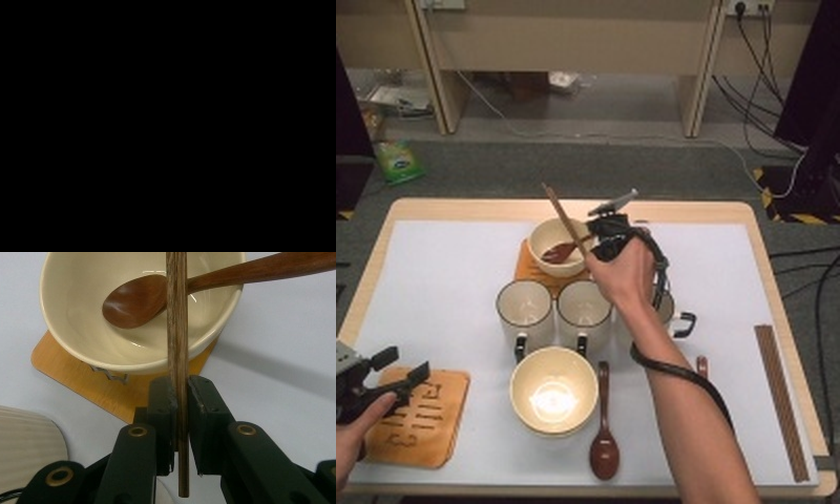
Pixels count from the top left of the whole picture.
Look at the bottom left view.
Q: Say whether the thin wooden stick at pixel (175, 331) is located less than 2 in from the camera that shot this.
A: No
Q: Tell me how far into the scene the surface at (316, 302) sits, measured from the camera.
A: 18 cm
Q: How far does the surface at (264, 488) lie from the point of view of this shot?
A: 5 cm
